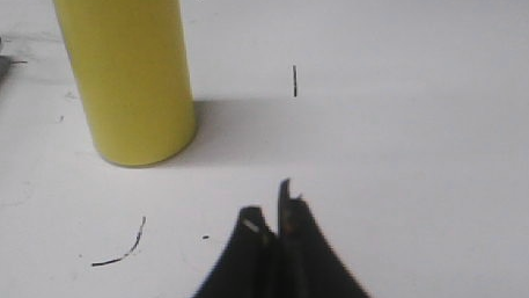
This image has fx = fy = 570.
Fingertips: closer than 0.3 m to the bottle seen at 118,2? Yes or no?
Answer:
yes
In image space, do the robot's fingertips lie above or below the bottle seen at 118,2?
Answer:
below
